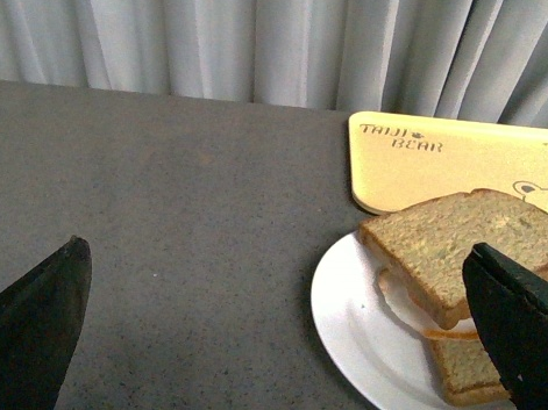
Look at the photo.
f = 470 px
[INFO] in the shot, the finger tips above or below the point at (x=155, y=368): Above.
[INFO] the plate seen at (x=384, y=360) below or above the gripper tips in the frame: Below.
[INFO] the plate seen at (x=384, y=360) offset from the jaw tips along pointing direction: 0.142 m.
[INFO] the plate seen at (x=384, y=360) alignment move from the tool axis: 0.104 m right, 0.231 m down.
